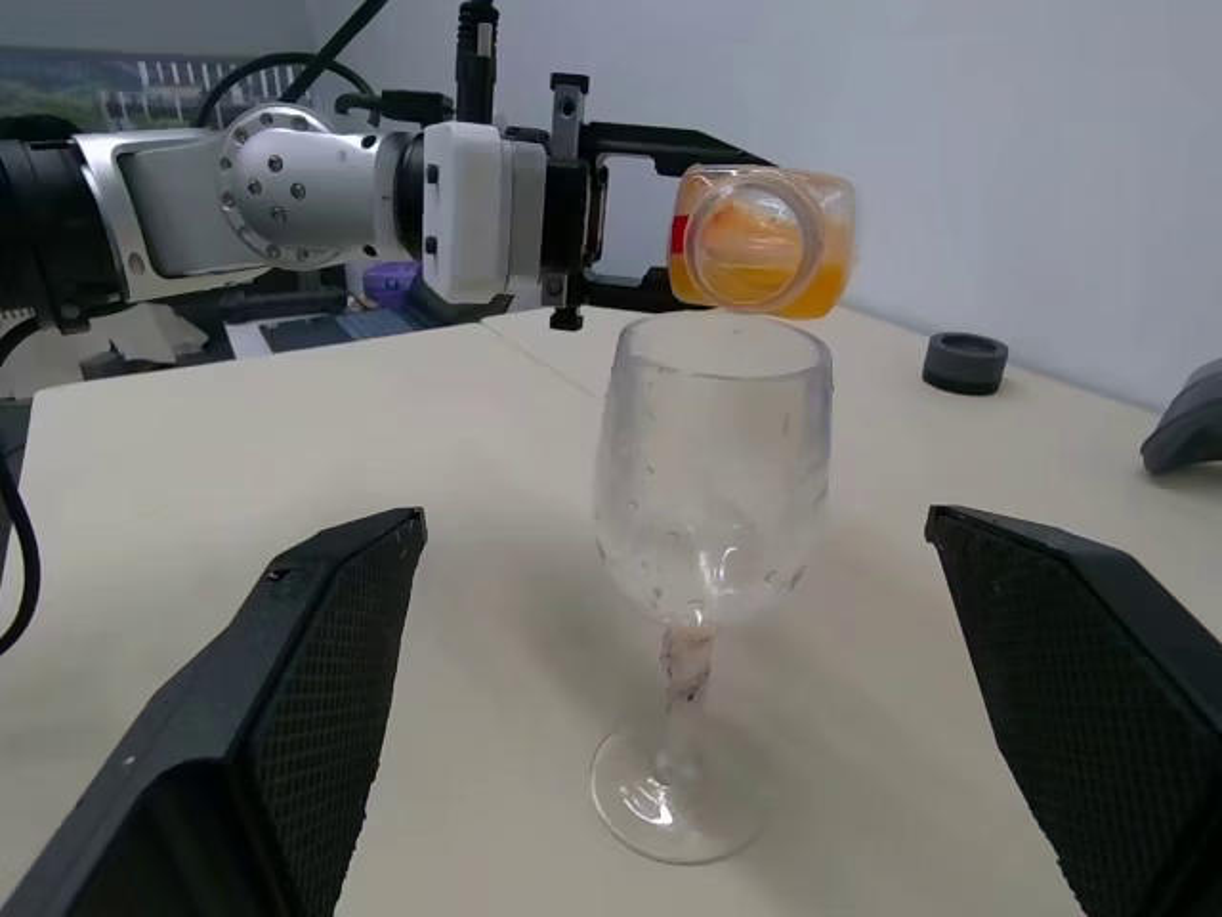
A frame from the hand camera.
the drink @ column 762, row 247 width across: 5.6 centimetres.
